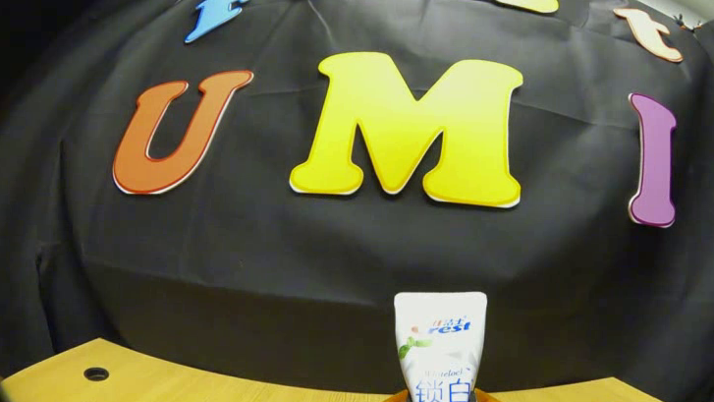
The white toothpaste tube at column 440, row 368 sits 0.112 m from the camera.
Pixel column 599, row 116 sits 0.409 m from the camera.
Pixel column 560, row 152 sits 0.403 m from the camera.
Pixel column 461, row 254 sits 0.383 m from the camera.
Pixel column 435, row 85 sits 0.454 m from the camera.
